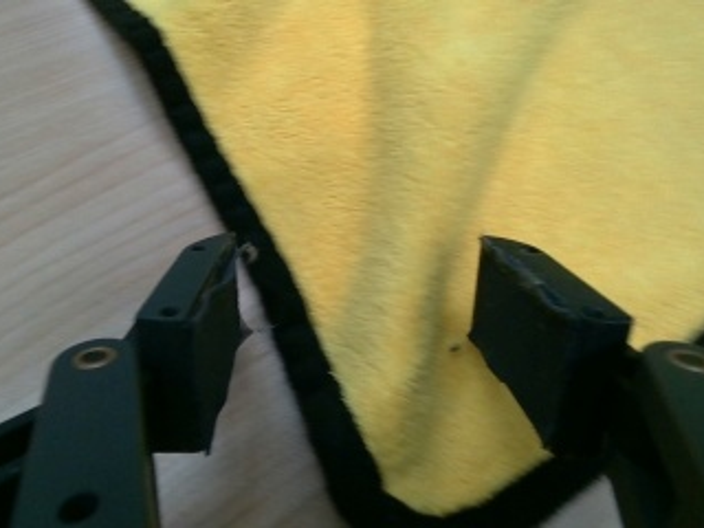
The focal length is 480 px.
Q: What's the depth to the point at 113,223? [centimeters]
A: about 12.4 centimeters
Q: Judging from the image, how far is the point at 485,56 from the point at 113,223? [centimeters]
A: about 12.5 centimeters
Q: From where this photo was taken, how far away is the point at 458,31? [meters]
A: about 0.165 meters
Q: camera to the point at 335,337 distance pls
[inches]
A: about 3.8 inches
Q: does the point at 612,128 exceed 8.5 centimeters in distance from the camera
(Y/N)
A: Y
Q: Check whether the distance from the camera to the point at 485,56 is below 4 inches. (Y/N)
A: N
